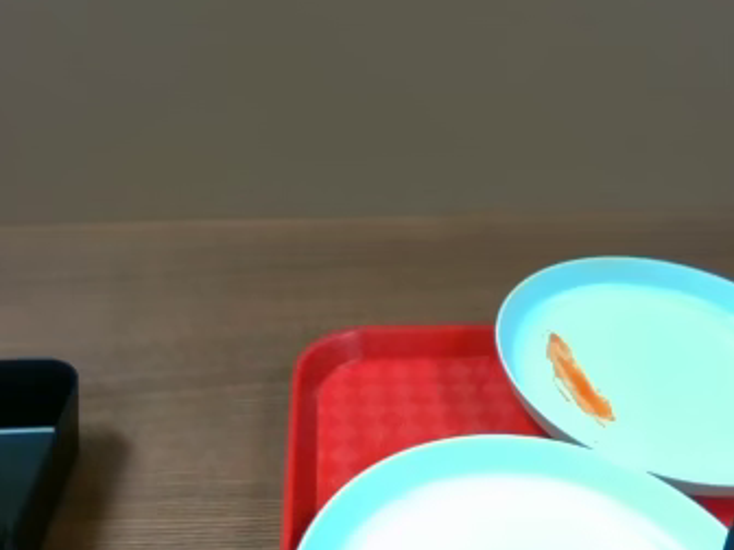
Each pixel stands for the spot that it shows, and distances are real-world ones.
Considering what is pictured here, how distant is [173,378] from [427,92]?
0.320 meters

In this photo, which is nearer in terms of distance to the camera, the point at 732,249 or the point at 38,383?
the point at 38,383

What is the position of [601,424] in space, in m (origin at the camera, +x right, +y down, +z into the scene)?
(0.124, 0.079, 0.371)

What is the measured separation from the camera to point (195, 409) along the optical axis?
1.272 feet

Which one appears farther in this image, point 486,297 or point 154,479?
point 486,297

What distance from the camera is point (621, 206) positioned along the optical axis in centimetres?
65.7

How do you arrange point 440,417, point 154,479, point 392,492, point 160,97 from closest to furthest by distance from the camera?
point 392,492 < point 154,479 < point 440,417 < point 160,97

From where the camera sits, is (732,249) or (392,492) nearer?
(392,492)

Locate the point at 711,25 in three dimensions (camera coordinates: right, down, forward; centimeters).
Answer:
(28.1, -20.4, 58.3)

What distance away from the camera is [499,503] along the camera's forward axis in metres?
0.313

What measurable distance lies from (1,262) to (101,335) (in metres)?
0.152

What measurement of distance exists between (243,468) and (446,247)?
0.287m

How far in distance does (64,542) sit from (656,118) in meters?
0.556

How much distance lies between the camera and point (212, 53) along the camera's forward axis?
561mm

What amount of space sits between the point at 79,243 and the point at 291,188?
181 millimetres

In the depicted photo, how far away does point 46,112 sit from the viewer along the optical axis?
1.880 feet

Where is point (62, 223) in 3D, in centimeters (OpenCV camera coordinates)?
(-26.2, -4.4, 60.9)

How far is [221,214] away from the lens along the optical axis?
2.052ft

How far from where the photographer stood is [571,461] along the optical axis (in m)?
0.320

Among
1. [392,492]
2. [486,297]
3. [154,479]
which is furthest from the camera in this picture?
[486,297]

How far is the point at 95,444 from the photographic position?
36.1 centimetres

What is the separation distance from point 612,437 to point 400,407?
11.2 centimetres

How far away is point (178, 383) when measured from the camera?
1.339 ft
